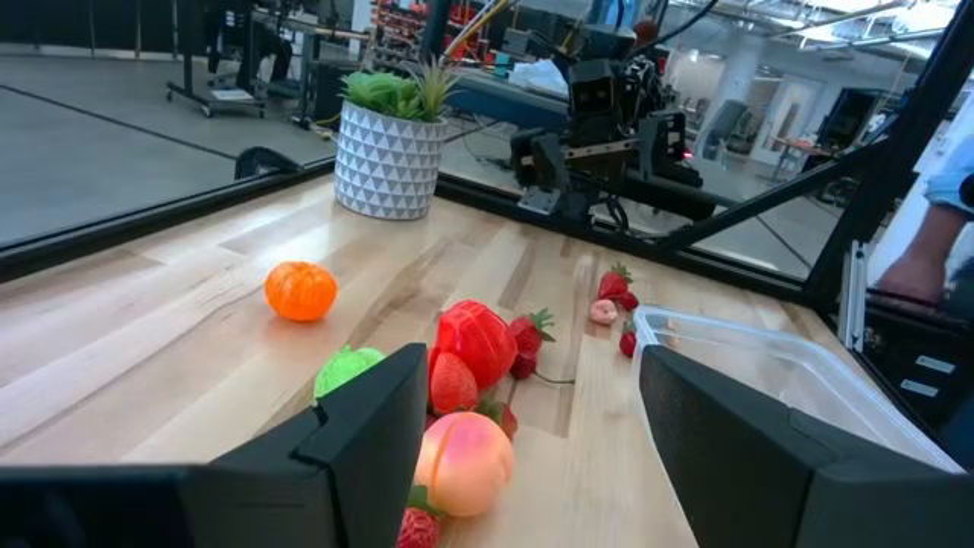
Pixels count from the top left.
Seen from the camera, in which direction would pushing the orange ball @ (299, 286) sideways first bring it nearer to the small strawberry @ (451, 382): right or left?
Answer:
right
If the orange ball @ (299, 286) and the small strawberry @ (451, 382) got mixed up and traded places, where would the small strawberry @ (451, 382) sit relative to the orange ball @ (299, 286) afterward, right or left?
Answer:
left
